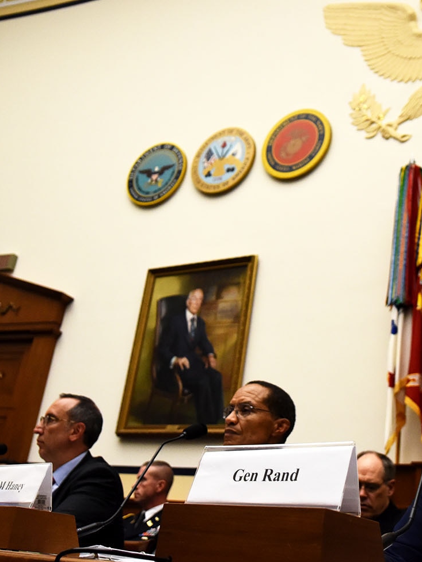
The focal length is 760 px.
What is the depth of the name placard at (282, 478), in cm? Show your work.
Endpoints: (198, 466), (357, 478)
Real span ≈ 33.6 cm
Apparent span = √((357 − 198)² + (478 − 466)²) = 159 px
Distance = focal length × real span ÷ apparent span = 760 × 33.6 ÷ 159 = 160.6 cm
